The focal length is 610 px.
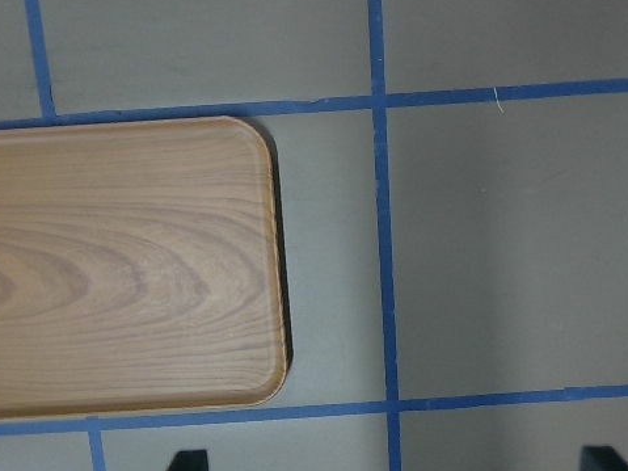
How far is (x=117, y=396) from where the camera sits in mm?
490

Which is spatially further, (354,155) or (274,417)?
(274,417)

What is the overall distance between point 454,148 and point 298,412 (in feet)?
0.791

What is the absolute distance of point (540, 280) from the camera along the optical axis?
462 millimetres

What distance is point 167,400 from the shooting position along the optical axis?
48.9 centimetres

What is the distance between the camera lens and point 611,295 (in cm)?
46.1

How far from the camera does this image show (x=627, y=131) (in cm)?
43.9

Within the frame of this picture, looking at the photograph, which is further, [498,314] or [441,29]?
[498,314]

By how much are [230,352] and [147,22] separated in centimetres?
25.2

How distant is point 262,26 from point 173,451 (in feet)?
1.115

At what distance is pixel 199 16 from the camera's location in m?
0.438

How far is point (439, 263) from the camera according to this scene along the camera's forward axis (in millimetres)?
463

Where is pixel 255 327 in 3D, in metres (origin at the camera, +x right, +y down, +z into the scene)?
(-0.046, 0.072, 0.475)

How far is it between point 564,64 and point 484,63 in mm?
58

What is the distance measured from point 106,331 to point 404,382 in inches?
9.33

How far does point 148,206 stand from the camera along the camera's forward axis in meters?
0.461

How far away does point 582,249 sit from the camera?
45.6cm

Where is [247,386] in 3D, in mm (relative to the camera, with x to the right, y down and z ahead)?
(-53, 120, 484)

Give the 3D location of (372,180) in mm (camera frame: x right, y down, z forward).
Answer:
(44, -41, 453)

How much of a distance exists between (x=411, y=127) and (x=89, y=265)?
10.40 inches

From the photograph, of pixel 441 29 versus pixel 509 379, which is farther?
pixel 509 379
